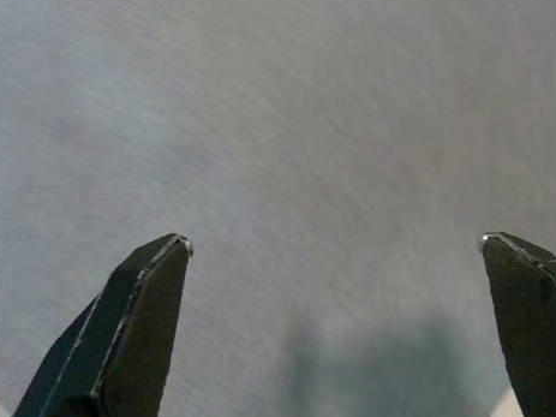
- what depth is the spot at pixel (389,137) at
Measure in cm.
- It's roughly 23 cm from the lens.
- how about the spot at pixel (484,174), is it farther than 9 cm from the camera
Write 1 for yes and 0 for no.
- 1
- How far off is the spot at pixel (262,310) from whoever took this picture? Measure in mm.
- Approximately 222 mm.
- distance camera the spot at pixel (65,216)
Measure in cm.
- I'd estimate 24 cm.
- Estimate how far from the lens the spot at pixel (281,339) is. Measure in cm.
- 22 cm.
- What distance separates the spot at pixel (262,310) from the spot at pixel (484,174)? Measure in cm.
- Roughly 12 cm.
